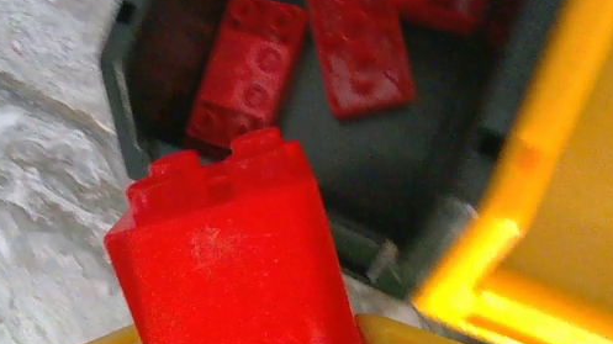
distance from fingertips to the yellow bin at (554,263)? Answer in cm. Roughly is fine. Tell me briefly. About 15 cm straight-line.
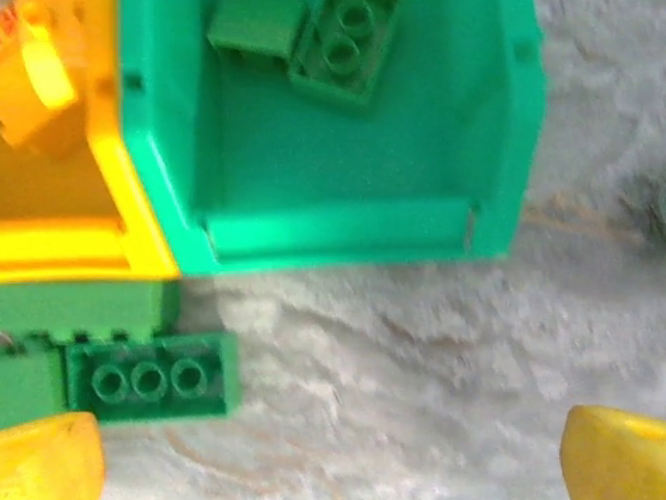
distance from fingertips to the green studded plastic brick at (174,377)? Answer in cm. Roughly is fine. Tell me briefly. About 13 cm straight-line.
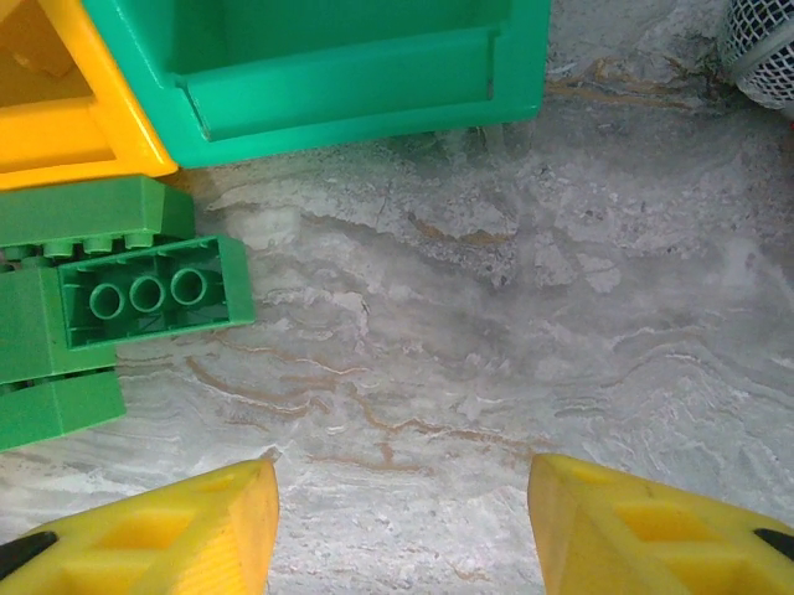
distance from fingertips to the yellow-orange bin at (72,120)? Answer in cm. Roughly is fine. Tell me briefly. About 15 cm straight-line.
